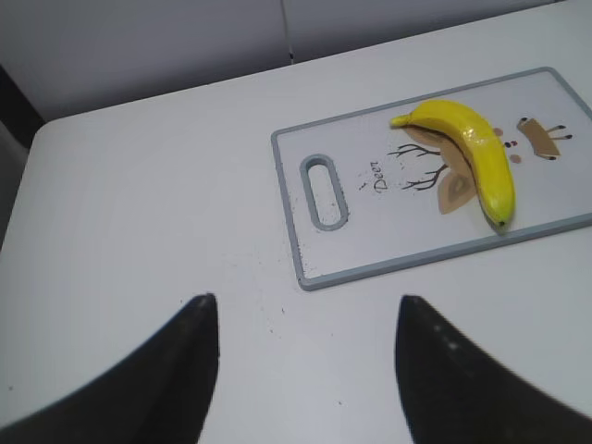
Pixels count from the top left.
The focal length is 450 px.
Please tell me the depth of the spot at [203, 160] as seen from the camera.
23.1 inches
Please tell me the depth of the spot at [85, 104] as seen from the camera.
27.9 inches
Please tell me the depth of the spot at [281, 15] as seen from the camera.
25.2 inches
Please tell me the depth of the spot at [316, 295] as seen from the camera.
17.6 inches
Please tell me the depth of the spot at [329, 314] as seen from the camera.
17.0 inches
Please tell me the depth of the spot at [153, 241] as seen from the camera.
20.6 inches
